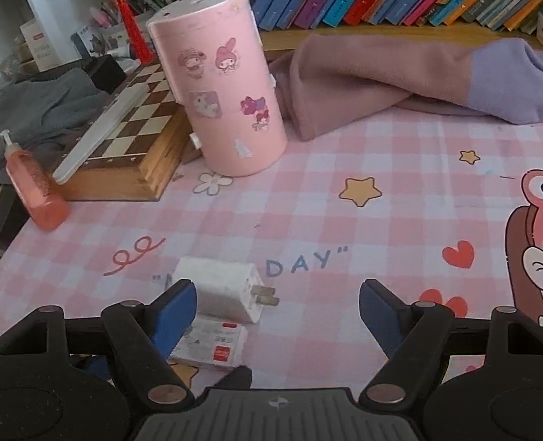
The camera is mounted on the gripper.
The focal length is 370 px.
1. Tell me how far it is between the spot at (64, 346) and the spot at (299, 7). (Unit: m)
They're about 0.498 metres apart.
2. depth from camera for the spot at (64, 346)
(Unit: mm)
Looks like 66 millimetres.
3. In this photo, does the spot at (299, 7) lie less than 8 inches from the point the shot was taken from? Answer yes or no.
No
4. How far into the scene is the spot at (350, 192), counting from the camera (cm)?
That's 30.5 centimetres.
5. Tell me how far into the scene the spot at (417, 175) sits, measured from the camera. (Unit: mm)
Somewhere near 299 millimetres.
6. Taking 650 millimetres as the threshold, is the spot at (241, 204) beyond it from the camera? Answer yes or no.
No
